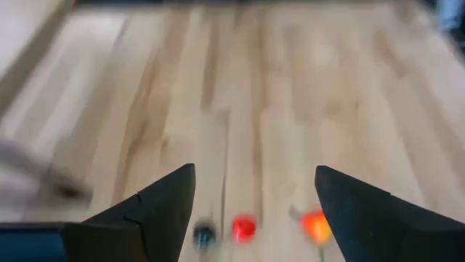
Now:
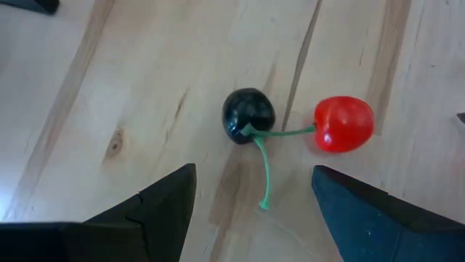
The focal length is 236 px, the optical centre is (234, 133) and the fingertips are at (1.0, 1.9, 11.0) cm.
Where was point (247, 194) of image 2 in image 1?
out of view
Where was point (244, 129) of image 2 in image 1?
[204, 244]
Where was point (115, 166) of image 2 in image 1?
out of view
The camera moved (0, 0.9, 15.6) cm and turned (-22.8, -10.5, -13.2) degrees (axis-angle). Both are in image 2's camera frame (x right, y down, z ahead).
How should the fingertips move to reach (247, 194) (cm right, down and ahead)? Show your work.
Same point in image 1: out of view, so can't triangulate
Depth ≈ 11.3 cm
Right of the camera = (x - centre x) * depth / focal length = (247 - 234) * 11.3 / 236 = 0.6 cm
Down from the camera = (y - centre y) * depth / focal length = (194 - 133) * 11.3 / 236 = 2.9 cm
From the fingertips = (right, down, depth) - fingertips = (0.6, 2.9, 11.3) - (1.0, 1.9, 11.0) = (-0.4, 1.0, 0.3) cm
Would closing now pinch that exact spot? maybe
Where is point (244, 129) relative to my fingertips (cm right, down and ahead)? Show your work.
Same point in image 1: (204, 244)
Lens distortion: small, but the point shifts too little to triangulate reliably
Depth ≈ 9.9 cm
Right of the camera = (x - centre x) * depth / focal length = (244 - 234) * 9.9 / 236 = 0.4 cm
Down from the camera = (y - centre y) * depth / focal length = (129 - 133) * 9.9 / 236 = -0.2 cm
From the fingertips = (right, down, depth) - fingertips = (0.4, -0.2, 9.9) - (1.0, 1.9, 11.0) = (-0.6, -2.1, -1.1) cm
Would closing now pinch that exact spot? no
